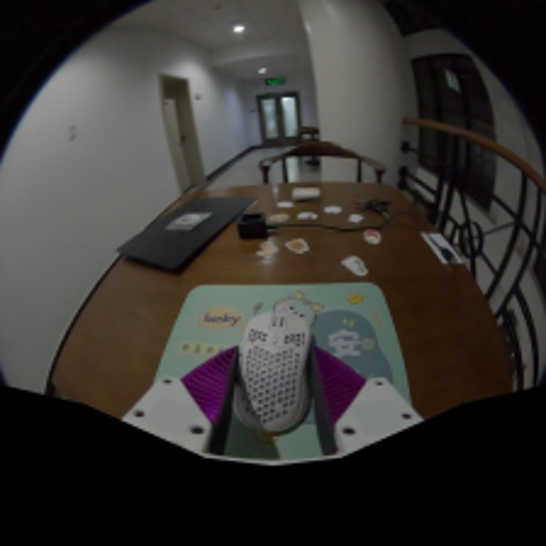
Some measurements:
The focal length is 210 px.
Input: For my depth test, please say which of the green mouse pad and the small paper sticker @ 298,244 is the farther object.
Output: the small paper sticker
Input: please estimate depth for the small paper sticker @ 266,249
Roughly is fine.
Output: approximately 35 cm
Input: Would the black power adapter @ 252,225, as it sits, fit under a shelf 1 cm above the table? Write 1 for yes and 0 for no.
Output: 0
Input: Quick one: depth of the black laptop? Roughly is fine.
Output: approximately 41 cm
